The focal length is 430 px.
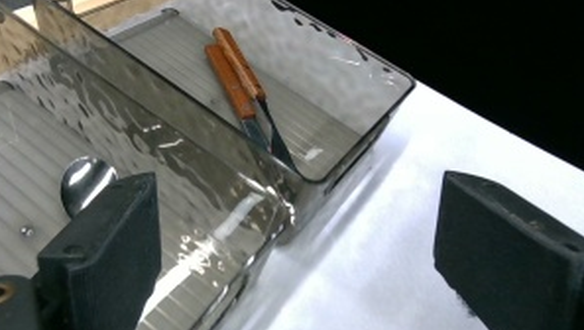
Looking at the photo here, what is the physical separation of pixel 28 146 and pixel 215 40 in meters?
0.208

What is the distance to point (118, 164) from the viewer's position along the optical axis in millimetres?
304

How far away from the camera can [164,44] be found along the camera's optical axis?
15.93 inches

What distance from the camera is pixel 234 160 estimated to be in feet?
0.861

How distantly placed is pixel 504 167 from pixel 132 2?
15.20 inches

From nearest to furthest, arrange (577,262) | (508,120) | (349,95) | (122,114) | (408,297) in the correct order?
(577,262), (122,114), (408,297), (349,95), (508,120)

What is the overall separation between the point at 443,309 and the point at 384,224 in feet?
0.237

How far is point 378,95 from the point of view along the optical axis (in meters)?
0.361

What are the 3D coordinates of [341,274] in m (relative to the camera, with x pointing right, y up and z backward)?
(0.034, -0.076, -0.297)

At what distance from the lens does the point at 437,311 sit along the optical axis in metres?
0.300

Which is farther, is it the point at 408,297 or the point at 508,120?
the point at 508,120

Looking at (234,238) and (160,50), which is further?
(160,50)

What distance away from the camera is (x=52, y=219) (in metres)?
0.264

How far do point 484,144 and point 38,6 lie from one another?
408 mm

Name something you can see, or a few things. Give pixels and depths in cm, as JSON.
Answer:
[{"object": "spoon bowl", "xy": [87, 185], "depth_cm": 26.5}]

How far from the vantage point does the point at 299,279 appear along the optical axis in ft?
0.939

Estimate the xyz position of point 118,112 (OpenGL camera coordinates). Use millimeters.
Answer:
(-110, 33, -265)

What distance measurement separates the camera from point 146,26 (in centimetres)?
41.3
